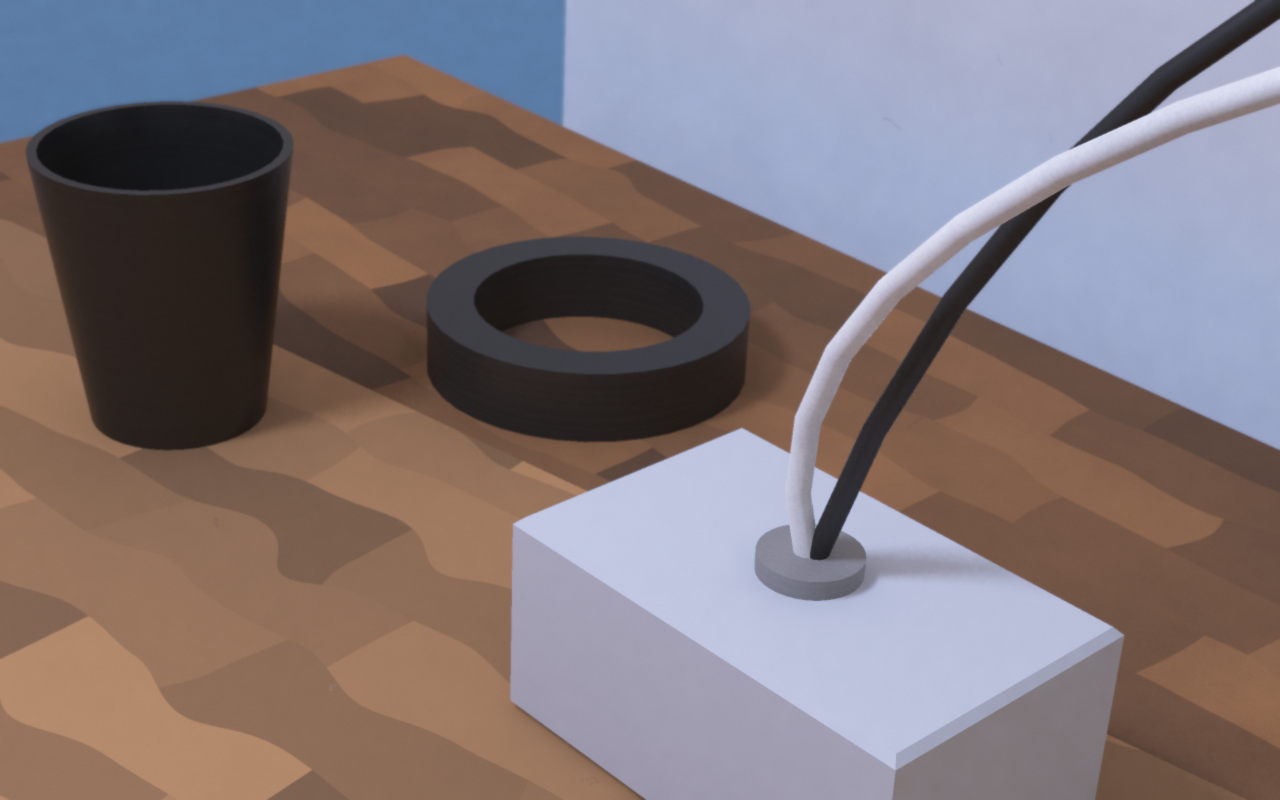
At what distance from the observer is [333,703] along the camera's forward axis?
0.521m

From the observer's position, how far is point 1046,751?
18.16 inches

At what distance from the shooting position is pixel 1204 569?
59.8 cm

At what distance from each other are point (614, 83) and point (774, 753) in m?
0.636

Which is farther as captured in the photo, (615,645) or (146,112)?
(146,112)

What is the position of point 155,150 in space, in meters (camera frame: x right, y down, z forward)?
(-0.152, -0.078, 0.649)

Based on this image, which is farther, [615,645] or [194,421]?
[194,421]

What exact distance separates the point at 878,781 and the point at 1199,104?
152 mm

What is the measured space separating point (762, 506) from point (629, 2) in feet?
1.811

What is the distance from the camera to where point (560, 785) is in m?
0.496

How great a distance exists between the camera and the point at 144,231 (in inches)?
23.10

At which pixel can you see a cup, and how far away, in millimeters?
[167, 262], 593 millimeters

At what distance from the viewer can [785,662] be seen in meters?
0.448

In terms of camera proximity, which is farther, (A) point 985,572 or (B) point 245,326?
(B) point 245,326

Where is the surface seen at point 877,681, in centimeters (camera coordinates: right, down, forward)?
(5.1, 6.0, 44.3)

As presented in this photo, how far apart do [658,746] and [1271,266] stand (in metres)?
0.398

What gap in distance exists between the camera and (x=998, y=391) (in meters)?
0.693

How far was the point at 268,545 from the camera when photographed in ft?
1.921
